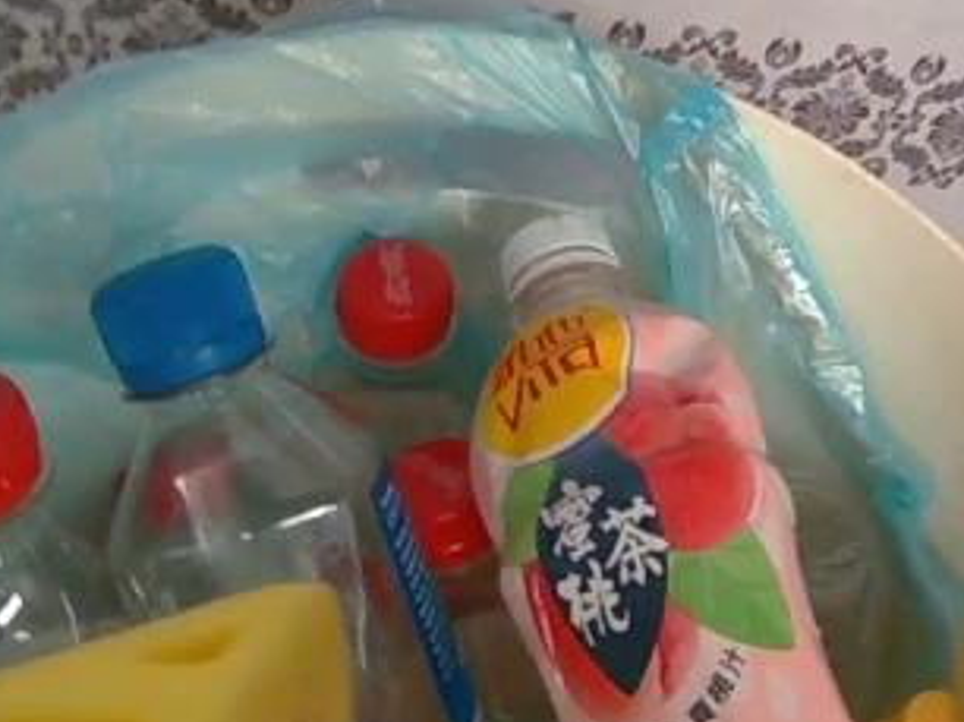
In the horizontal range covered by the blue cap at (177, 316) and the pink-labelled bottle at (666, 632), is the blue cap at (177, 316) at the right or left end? left
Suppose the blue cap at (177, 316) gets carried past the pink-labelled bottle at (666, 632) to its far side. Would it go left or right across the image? right
